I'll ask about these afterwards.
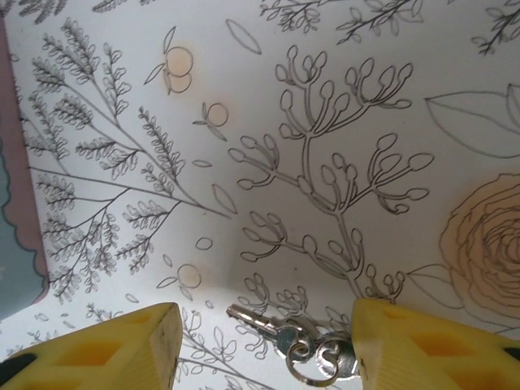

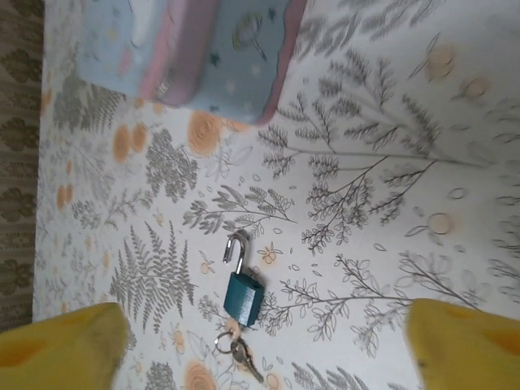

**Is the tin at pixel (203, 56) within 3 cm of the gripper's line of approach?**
no

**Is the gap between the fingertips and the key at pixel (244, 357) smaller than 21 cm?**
yes

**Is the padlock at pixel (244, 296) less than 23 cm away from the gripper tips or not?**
yes

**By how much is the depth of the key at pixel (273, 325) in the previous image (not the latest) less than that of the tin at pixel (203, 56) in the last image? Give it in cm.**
4.3 cm

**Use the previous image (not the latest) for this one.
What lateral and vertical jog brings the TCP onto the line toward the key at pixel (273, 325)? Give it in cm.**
right by 0.2 cm and down by 1.0 cm

